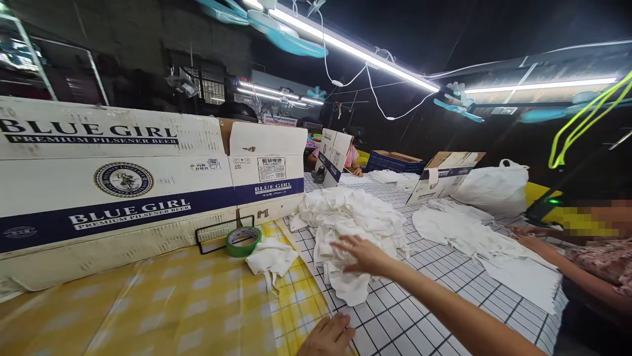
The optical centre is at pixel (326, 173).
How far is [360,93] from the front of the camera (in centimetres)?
363.9

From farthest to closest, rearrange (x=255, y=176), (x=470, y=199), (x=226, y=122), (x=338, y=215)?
(x=470, y=199) > (x=338, y=215) > (x=255, y=176) > (x=226, y=122)

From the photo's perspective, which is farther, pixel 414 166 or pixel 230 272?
pixel 414 166

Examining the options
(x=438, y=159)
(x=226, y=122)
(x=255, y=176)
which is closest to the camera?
(x=226, y=122)

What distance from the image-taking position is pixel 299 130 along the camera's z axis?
51.4 centimetres

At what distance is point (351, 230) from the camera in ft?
1.68

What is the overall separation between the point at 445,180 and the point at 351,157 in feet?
2.86

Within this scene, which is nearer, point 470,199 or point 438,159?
point 438,159

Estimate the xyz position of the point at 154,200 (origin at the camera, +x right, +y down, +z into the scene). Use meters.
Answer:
(-0.401, 0.082, 0.364)

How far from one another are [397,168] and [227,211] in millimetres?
2323

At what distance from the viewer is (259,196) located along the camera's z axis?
0.52 metres

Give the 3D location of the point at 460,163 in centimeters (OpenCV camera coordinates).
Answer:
(87.4, -9.2, 101.6)

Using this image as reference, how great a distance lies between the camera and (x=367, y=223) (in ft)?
1.78

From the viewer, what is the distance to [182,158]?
14.62 inches

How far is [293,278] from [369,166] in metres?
2.52

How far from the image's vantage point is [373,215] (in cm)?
57.7

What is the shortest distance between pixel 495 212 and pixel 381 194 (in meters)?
0.89

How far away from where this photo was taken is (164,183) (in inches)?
14.26

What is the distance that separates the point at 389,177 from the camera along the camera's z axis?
151.3 centimetres

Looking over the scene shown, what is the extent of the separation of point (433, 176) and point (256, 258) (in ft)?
3.17

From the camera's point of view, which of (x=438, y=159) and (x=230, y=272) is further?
(x=438, y=159)

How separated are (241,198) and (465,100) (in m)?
1.58

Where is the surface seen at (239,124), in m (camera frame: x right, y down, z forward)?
(-0.214, -0.165, 0.387)
